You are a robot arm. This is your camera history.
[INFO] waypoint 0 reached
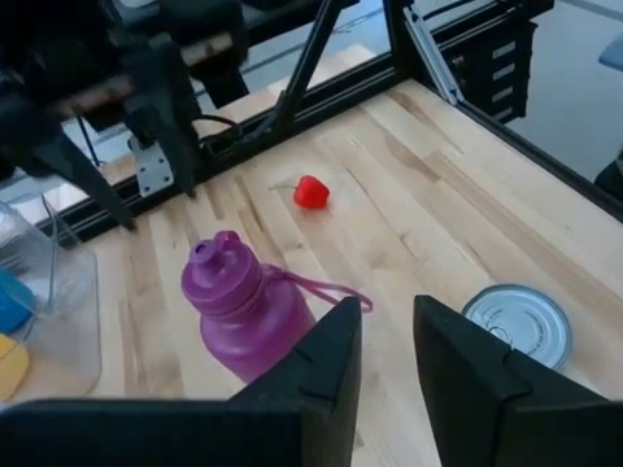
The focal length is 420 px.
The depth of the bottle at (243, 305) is 24.7 cm.
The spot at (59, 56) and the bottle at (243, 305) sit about 15.9 cm from each other.
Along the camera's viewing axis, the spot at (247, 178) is 60.9 cm out.
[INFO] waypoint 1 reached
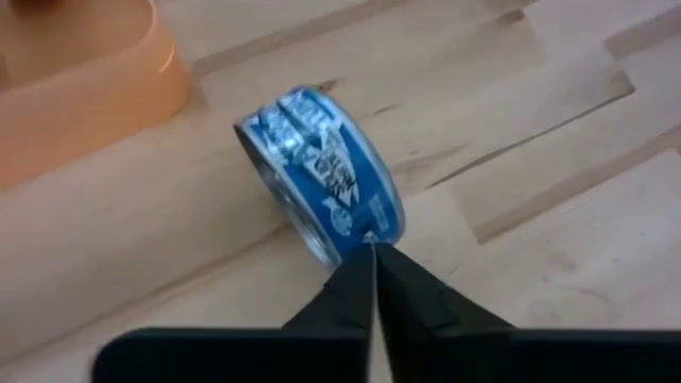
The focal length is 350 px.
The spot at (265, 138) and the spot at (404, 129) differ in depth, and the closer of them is the spot at (265, 138).
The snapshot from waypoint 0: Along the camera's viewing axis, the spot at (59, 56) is 22.2 cm out.
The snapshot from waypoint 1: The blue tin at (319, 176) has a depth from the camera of 11.7 cm.
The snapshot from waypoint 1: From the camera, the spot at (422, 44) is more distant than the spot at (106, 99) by 7.2 cm.
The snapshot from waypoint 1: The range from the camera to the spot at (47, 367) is 17.0 cm.
